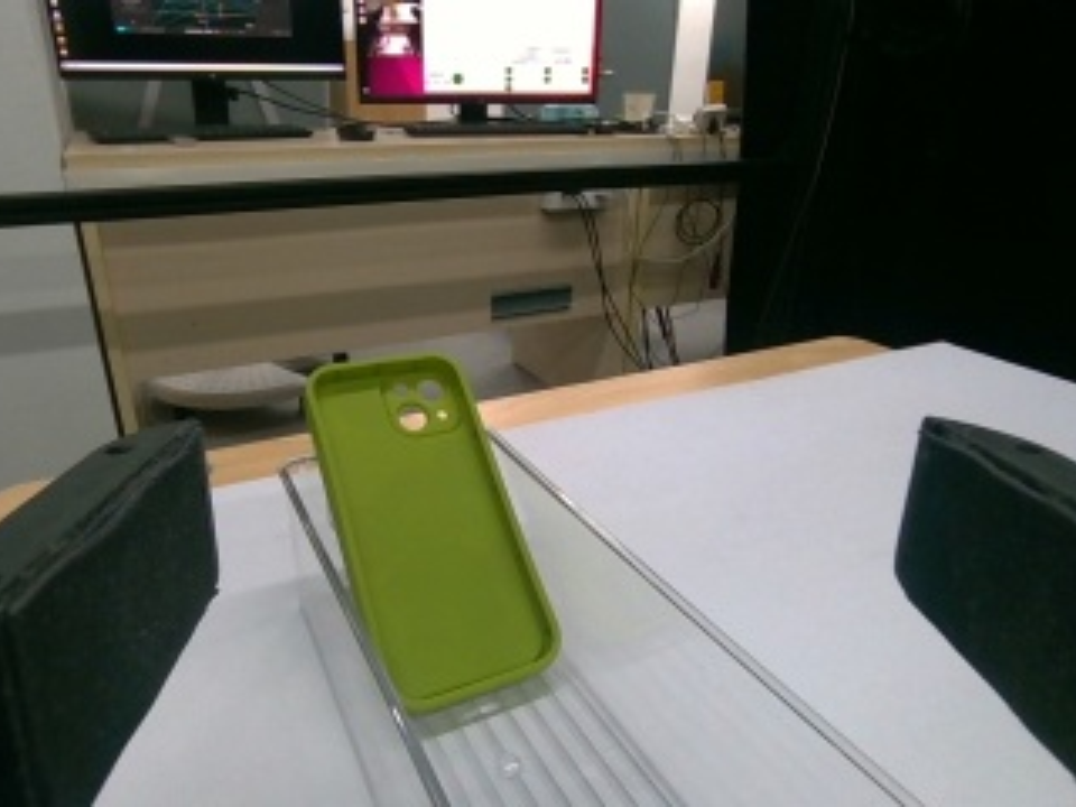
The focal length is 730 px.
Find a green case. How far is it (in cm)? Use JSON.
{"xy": [462, 627], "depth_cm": 29.2}
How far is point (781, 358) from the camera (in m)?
0.71
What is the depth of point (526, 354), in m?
2.29
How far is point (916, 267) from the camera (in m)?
1.39
